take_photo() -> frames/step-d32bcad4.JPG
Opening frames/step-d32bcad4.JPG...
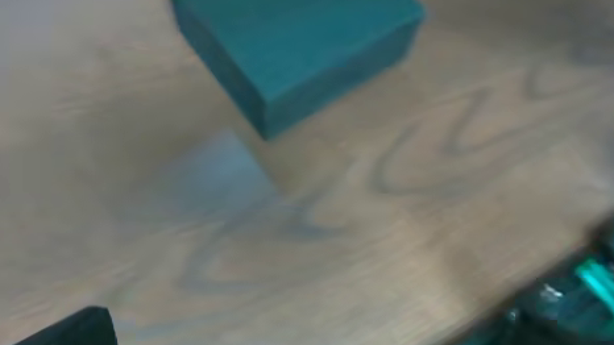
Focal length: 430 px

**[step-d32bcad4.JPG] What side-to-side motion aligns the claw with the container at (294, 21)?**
1.3 centimeters to the left

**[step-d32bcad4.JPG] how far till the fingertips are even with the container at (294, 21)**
37.3 centimeters

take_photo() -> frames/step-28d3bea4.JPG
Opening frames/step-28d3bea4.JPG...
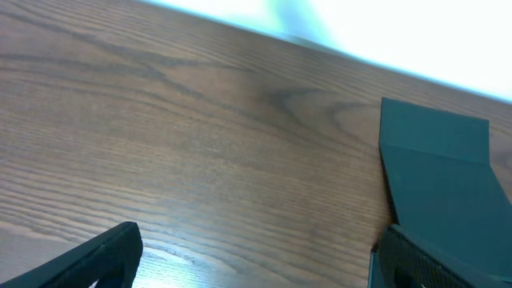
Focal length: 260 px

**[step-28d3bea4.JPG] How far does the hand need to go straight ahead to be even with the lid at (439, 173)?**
26.3 centimeters

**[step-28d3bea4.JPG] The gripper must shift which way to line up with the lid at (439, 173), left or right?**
right

